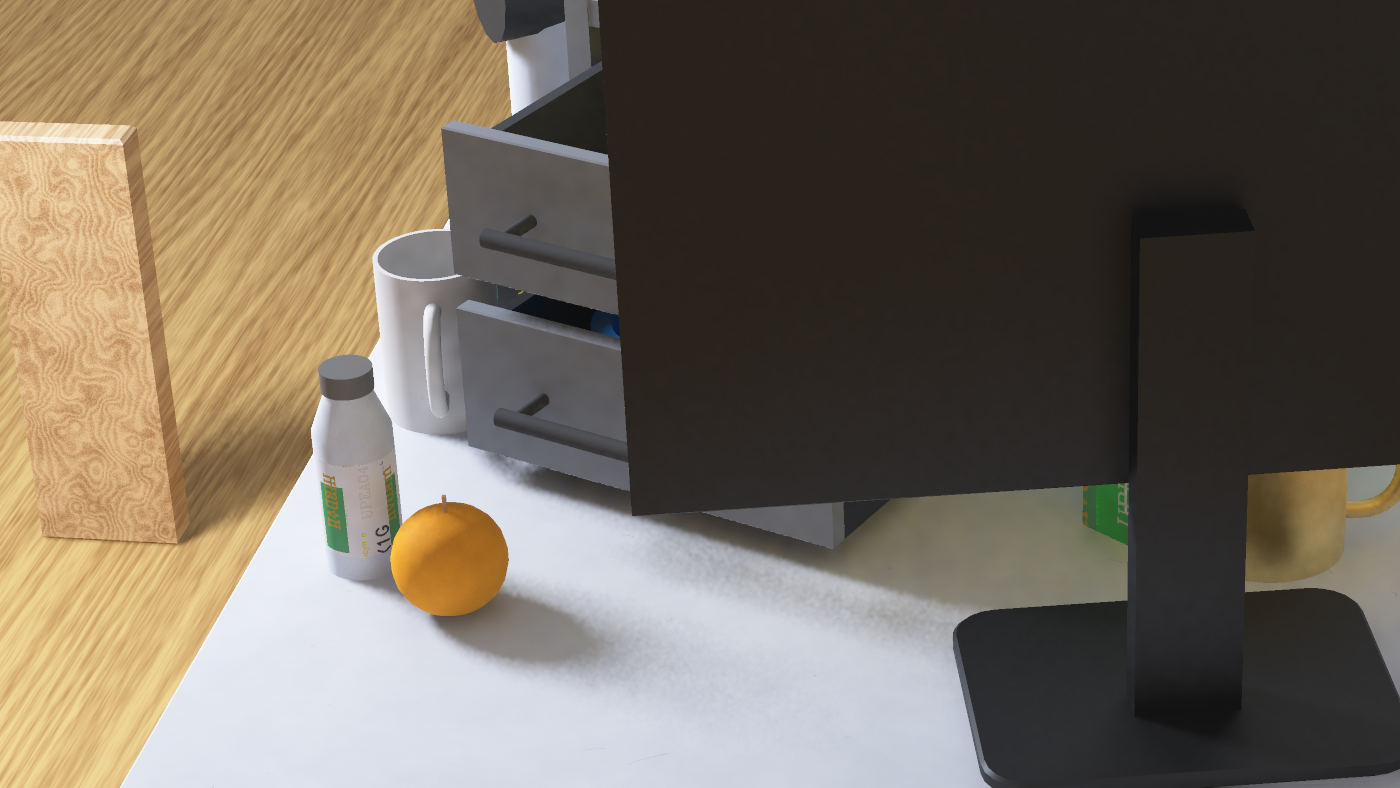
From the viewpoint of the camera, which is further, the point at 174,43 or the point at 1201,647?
the point at 174,43

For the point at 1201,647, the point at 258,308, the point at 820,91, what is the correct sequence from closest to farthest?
the point at 820,91
the point at 1201,647
the point at 258,308

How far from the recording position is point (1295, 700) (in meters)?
1.785

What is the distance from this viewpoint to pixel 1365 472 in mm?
2010

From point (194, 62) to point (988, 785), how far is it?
3.100 meters

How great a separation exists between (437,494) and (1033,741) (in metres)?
0.440

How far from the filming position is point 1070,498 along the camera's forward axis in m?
2.000

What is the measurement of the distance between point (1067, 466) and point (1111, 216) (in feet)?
0.451

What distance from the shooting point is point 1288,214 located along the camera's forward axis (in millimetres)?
1681

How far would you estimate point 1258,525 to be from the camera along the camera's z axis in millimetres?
1892

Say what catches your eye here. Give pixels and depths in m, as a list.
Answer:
- bottle (355,471): 1.924 m

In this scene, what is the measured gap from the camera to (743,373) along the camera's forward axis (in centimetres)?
170.5

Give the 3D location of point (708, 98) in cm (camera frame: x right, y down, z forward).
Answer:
(0.4, -13.9, 163.7)

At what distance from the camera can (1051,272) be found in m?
1.689

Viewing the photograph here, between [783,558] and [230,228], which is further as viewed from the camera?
[230,228]

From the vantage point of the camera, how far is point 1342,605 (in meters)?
1.864

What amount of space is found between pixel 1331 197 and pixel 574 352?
1.580ft

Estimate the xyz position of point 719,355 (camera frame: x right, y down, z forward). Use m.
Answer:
(0.010, -0.019, 1.700)
